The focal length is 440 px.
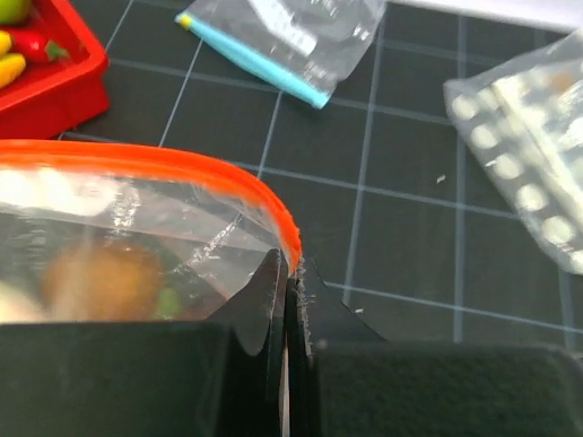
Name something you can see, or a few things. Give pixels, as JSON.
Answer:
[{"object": "zipper", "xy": [158, 157]}]

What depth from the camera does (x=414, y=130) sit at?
49.1cm

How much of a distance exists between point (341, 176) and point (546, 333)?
9.49 inches

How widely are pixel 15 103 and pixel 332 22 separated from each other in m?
0.359

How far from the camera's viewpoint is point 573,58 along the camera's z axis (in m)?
0.514

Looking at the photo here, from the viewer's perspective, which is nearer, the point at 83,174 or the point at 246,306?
the point at 246,306

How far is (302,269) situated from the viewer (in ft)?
0.408

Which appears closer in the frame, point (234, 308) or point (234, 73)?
point (234, 308)

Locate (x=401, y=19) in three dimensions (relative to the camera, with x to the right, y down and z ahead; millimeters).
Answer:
(143, -259, 567)

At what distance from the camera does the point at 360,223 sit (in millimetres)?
437

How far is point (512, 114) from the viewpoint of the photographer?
49.5cm

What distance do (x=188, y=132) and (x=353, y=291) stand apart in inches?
9.41

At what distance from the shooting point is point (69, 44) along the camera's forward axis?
468 millimetres

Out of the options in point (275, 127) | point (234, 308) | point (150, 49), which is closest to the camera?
point (234, 308)

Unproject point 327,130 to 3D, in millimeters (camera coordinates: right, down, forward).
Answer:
(39, -97, 484)

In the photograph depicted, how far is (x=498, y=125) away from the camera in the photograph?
0.492m

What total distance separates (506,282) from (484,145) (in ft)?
0.507

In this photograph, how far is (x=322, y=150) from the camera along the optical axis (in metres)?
0.471
